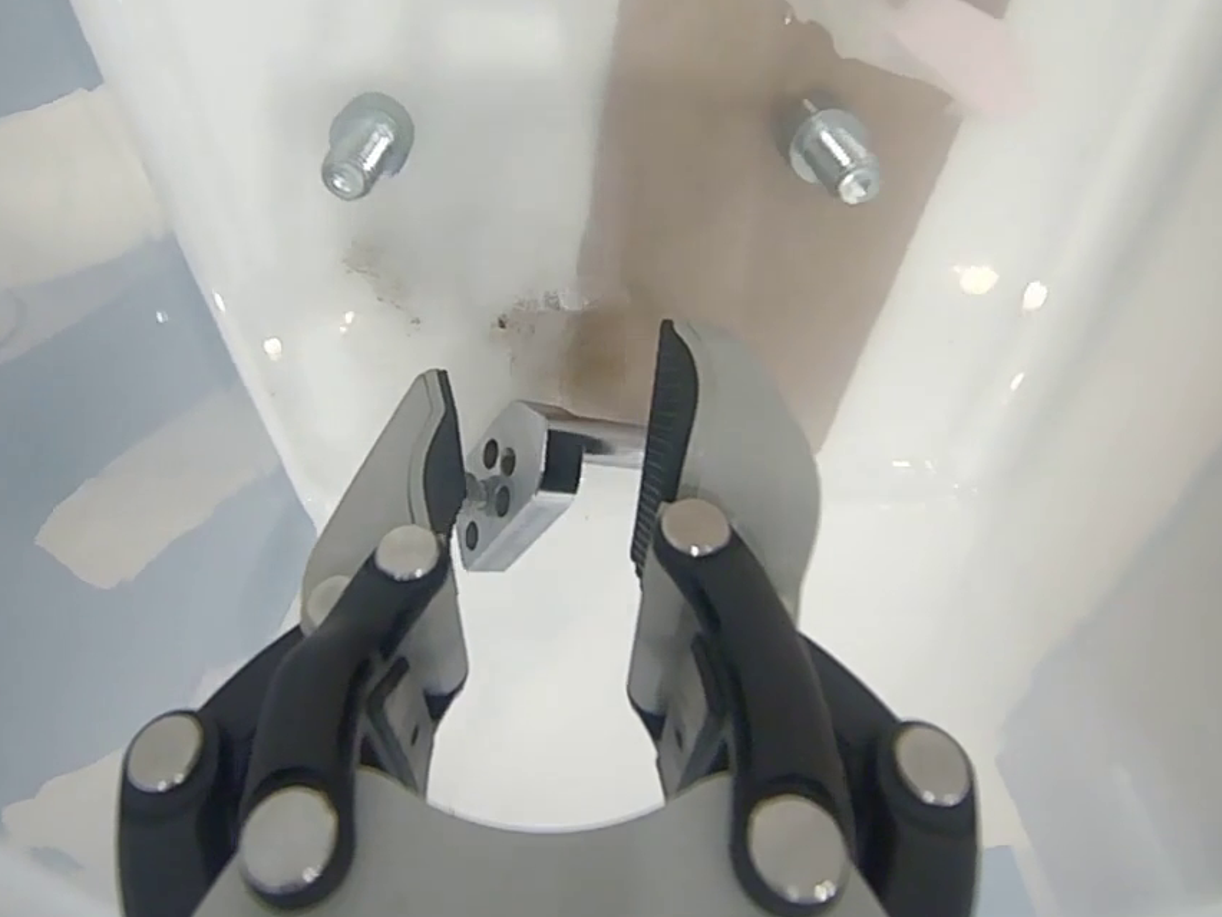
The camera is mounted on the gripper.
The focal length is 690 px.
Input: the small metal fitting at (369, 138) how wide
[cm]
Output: About 1.8 centimetres.
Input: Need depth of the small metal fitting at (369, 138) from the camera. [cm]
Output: It's roughly 11.0 centimetres from the lens.
